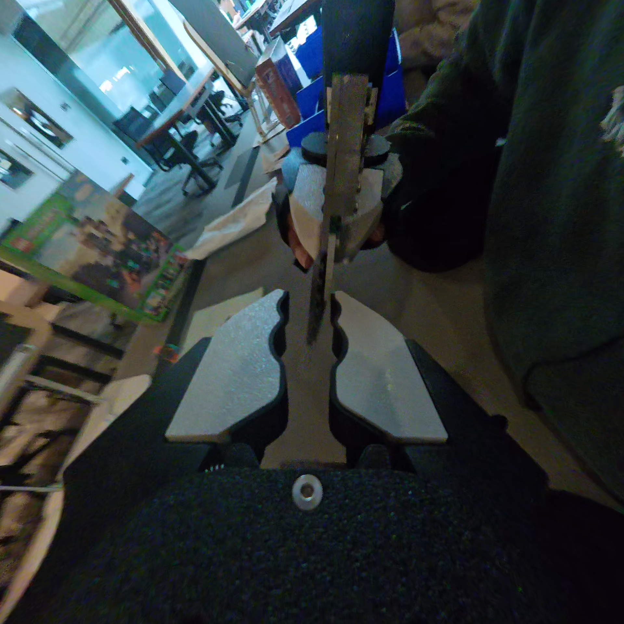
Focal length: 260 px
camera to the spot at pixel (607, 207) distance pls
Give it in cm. I'd estimate 13.3 centimetres.
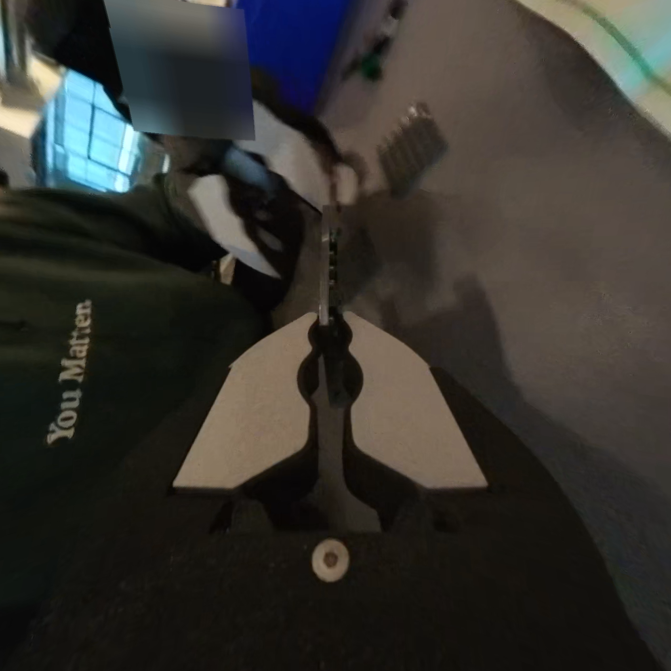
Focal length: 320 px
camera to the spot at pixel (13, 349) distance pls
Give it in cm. I'd estimate 24.8 centimetres.
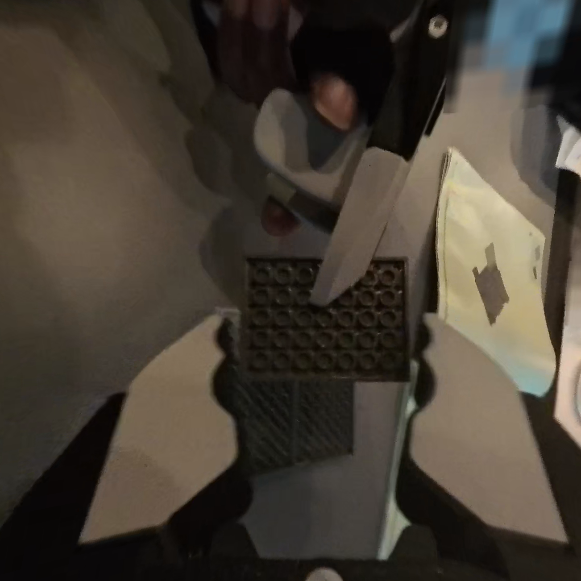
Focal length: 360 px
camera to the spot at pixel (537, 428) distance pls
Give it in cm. I'd estimate 7.1 centimetres.
